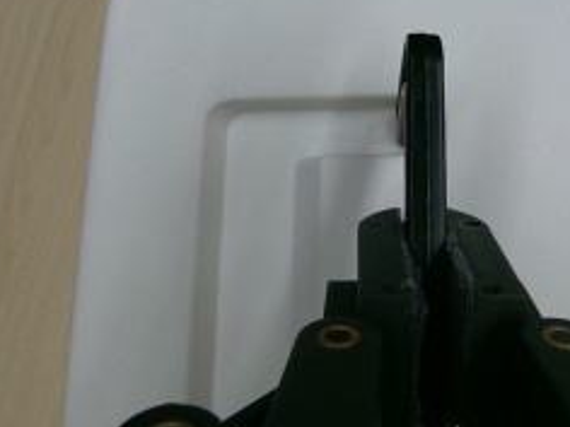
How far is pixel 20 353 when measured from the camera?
0.380 metres

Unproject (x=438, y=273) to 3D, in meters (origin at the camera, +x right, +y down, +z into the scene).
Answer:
(0.028, 0.011, 0.091)

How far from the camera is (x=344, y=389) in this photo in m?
0.062

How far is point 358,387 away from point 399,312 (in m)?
0.018

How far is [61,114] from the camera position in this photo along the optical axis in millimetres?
413

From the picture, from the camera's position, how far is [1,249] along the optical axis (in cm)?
40.0

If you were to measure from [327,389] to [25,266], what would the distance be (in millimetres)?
378

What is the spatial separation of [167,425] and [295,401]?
0.048 feet

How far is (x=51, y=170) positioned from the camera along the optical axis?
405 millimetres

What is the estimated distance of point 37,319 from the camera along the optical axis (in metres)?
0.382

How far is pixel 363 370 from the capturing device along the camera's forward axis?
6.4cm

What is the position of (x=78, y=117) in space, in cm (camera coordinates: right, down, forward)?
(-14.7, -7.0, 40.9)

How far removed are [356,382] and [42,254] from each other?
371mm

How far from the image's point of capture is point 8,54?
1.430 feet

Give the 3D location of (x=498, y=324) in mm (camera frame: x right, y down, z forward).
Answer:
(31, 16, 72)

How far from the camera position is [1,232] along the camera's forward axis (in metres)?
0.403
